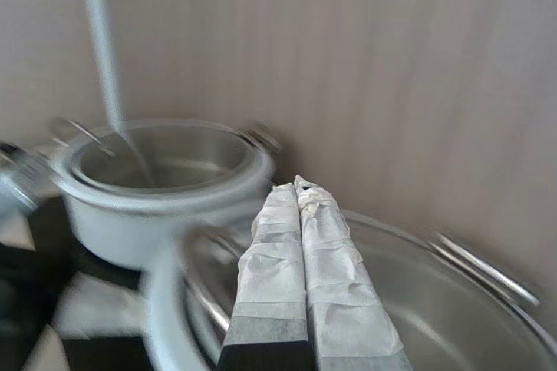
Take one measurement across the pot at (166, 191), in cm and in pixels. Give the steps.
Physical size ≈ 30.3 cm
Opposite edges: (65, 202), (269, 180)
Size in pixels = sqrt((269 - 65)^2 + (202 - 180)^2) = 205 px
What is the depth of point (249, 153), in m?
0.65
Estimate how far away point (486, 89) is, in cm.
40.2
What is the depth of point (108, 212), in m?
0.50
